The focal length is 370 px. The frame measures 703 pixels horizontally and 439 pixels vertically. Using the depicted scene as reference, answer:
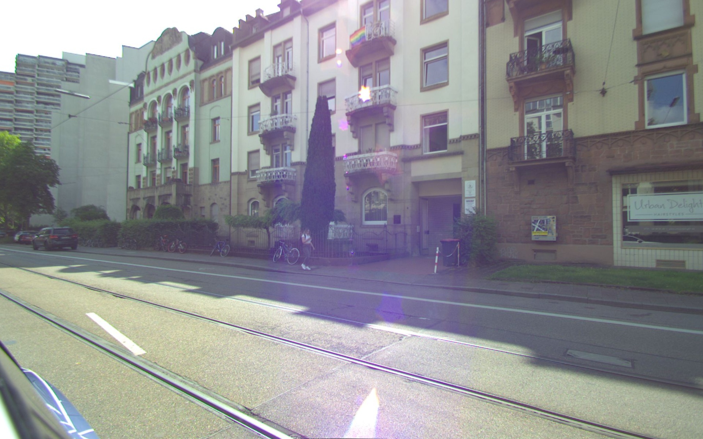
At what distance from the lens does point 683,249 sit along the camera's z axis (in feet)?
42.0

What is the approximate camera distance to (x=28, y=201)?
1833 inches

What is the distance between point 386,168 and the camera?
19.2 m

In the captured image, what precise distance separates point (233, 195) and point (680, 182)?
85.9 ft

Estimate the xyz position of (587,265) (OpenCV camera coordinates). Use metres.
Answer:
(9.44, 1.77, 14.29)

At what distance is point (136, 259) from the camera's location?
65.9ft

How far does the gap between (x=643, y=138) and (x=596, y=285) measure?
300 inches

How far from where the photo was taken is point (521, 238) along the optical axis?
1602 cm

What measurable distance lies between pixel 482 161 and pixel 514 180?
169cm

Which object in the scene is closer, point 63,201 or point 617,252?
point 617,252

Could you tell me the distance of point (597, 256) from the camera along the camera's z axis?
14.3 meters

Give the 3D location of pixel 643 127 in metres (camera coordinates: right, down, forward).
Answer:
(11.05, -3.29, 13.58)

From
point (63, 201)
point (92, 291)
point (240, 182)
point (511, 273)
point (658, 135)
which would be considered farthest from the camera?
point (63, 201)

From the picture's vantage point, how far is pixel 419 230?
19771 mm

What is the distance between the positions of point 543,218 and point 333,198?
9000 millimetres

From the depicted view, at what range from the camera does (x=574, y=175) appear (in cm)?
1473

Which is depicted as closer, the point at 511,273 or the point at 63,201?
the point at 511,273

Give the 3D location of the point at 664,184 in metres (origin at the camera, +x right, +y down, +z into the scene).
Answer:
(11.95, -1.24, 13.74)

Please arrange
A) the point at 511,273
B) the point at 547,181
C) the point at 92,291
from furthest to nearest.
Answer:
the point at 547,181
the point at 511,273
the point at 92,291

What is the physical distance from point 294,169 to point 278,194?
219 centimetres

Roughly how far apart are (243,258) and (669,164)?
17.6 meters

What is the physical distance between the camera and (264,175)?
1028 inches

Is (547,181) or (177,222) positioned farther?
(177,222)
